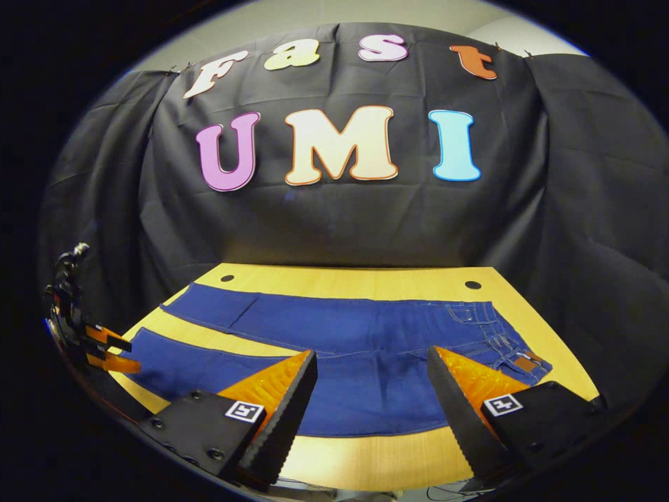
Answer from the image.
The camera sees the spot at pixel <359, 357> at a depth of 38 centimeters.
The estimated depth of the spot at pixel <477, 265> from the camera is 76 centimeters.
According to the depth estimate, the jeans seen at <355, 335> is 45 centimeters from the camera.
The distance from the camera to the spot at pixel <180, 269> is 96 centimeters.
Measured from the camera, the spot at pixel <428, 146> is 63 centimeters away.
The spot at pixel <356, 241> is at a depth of 79 centimeters.
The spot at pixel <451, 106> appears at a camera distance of 56 centimeters.
